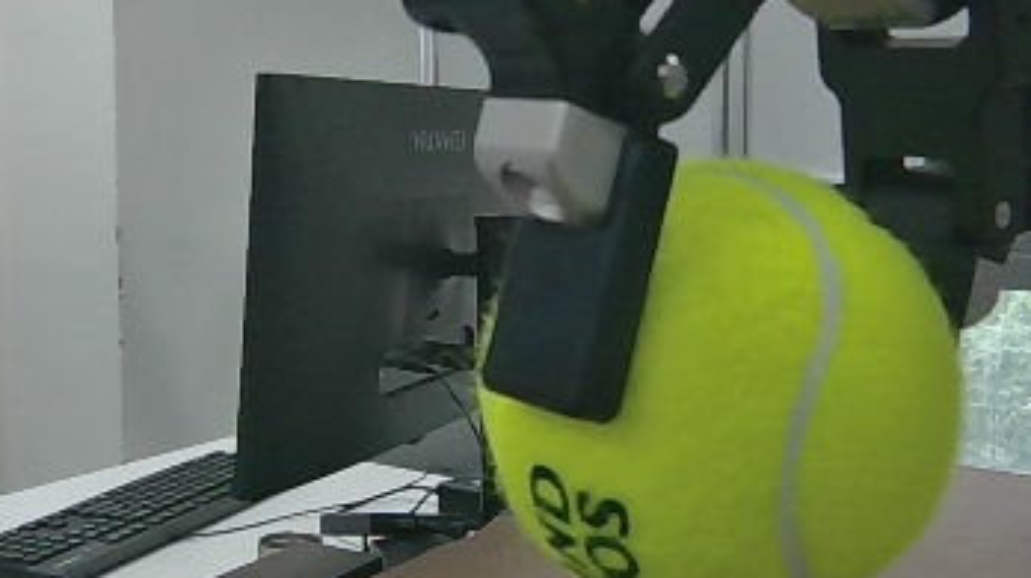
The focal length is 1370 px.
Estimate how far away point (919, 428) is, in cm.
18.4
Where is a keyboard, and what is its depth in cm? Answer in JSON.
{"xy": [90, 537], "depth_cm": 129.0}
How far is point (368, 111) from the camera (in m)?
1.101
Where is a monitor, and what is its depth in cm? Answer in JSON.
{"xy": [374, 241], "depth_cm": 112.8}
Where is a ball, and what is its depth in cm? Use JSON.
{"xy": [777, 452], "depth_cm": 17.5}
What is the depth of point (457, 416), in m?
1.305
